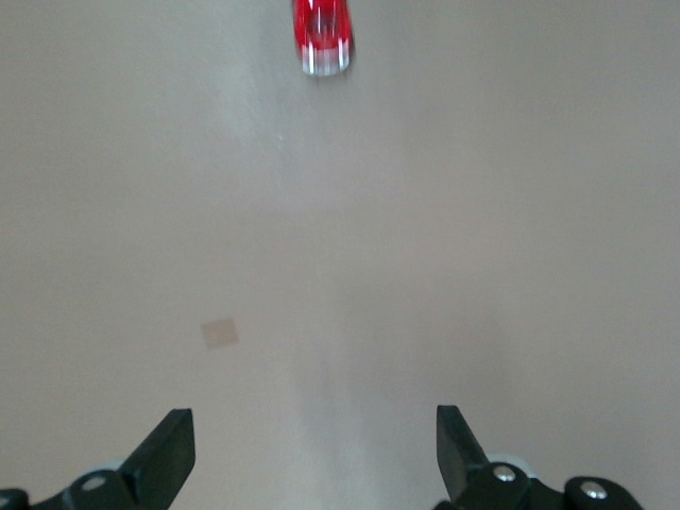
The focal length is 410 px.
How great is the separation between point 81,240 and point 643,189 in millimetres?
488

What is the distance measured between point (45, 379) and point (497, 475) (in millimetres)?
399

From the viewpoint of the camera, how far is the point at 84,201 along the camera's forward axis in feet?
1.149

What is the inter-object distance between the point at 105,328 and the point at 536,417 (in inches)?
15.25

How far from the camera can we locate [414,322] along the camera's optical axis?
35.8cm

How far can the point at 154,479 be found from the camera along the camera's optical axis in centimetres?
12.0

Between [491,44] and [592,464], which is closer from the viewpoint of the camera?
[491,44]

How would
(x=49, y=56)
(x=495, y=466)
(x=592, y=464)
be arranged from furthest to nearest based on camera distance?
(x=592, y=464) > (x=49, y=56) > (x=495, y=466)

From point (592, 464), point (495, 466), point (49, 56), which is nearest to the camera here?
point (495, 466)

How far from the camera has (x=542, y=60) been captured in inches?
13.63

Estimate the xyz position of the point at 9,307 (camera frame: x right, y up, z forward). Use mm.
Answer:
(-291, -42, 355)

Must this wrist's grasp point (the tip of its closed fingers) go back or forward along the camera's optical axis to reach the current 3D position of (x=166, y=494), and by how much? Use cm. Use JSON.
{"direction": "back", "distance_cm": 3.7}

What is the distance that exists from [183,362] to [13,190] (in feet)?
0.678

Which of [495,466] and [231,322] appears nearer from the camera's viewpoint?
[495,466]

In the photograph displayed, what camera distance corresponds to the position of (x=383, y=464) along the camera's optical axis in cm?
36.6

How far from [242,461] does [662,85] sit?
48.8 centimetres

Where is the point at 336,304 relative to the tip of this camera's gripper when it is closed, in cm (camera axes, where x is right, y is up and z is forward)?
(0.4, 2.4, 19.3)

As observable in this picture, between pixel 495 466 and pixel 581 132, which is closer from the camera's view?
pixel 495 466

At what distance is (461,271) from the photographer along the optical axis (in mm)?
356

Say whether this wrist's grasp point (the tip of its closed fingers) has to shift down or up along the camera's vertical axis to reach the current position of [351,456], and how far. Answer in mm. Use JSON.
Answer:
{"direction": "down", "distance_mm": 113}

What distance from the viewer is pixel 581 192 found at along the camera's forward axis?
0.353m

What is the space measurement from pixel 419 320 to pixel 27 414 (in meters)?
0.355

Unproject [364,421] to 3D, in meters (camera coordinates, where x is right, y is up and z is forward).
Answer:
(0.019, -0.143, 0.363)

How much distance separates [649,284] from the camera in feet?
1.176

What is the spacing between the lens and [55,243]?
352 mm

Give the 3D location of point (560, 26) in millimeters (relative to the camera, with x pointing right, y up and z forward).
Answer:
(184, 197, 345)

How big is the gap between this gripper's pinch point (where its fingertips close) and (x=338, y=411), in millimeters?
211
